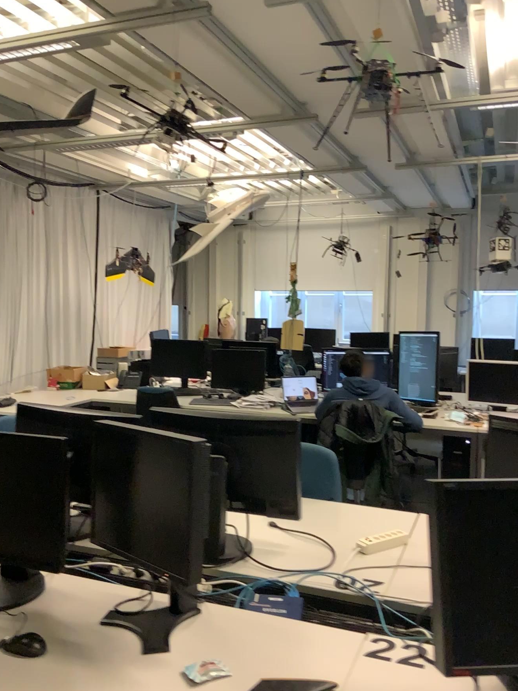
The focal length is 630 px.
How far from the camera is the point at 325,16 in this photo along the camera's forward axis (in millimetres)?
2831

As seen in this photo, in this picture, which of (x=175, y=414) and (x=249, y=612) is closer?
(x=249, y=612)

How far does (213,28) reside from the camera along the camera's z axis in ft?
9.79

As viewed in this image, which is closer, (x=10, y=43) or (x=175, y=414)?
(x=175, y=414)

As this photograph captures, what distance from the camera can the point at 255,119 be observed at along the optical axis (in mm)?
4294

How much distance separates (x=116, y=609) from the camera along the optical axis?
1708 mm

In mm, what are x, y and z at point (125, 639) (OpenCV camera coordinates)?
(-334, 733, 1562)

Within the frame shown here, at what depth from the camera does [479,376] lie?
4895 mm

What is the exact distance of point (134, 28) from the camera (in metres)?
2.84

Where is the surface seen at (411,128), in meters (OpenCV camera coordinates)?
(1.06, -1.51, 4.37)

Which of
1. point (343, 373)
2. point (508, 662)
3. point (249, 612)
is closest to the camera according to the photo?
point (508, 662)

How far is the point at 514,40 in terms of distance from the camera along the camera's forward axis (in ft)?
11.9

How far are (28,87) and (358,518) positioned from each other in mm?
3553

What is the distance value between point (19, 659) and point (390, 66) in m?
2.30

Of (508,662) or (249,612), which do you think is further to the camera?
(249,612)

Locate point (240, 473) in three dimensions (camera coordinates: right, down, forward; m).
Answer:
(-0.06, 0.43, 2.11)

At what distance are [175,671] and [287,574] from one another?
599 millimetres

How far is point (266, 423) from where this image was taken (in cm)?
208

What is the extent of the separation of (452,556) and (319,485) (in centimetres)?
154

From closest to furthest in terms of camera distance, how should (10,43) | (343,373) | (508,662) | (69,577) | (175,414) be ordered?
(508,662) < (69,577) < (175,414) < (10,43) < (343,373)

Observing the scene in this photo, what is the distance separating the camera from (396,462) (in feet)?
15.0

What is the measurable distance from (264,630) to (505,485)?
74cm

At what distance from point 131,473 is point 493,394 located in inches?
152
